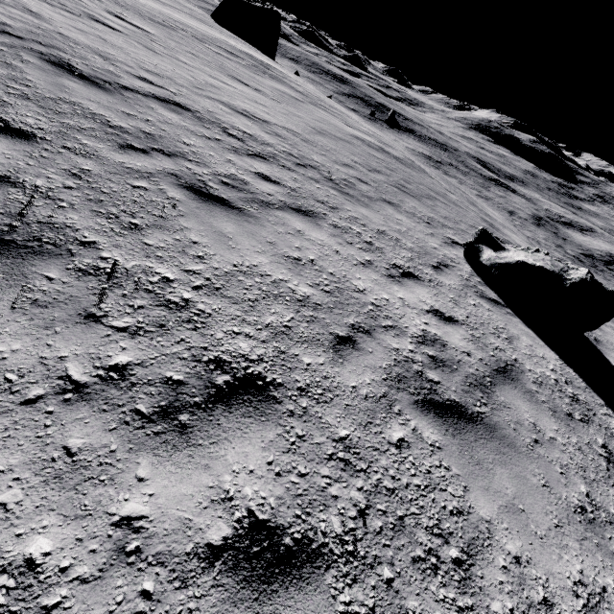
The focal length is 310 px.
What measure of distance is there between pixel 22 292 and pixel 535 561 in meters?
4.43

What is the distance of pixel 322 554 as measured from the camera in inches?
72.4

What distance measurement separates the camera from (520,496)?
2863 mm

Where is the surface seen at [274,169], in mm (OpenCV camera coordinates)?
(-689, -2950, 6578)

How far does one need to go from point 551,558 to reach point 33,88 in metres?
8.22

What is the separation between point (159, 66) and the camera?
8641mm

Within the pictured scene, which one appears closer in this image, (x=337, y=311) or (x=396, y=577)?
(x=396, y=577)

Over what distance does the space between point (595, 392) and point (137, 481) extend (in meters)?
6.82

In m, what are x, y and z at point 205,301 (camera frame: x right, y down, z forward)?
(-0.96, -0.05, 2.91)

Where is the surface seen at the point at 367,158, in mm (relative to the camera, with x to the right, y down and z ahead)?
(2412, -5869, 12156)

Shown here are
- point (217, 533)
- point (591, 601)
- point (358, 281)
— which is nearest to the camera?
point (217, 533)

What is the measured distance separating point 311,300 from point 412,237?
4.76 m

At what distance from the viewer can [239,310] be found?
119 inches

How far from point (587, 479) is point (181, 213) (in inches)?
223

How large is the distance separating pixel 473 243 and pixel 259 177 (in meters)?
5.56

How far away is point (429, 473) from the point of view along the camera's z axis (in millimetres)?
2604

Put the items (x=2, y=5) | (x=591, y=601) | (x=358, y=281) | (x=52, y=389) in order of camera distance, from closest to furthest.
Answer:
1. (x=52, y=389)
2. (x=591, y=601)
3. (x=358, y=281)
4. (x=2, y=5)

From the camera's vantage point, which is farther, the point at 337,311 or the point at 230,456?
the point at 337,311

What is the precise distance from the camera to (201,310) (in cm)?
281

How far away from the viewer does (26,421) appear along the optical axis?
5.52ft

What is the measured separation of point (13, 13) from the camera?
21.5 feet

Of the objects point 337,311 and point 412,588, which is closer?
point 412,588

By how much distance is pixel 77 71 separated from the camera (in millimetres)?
5680
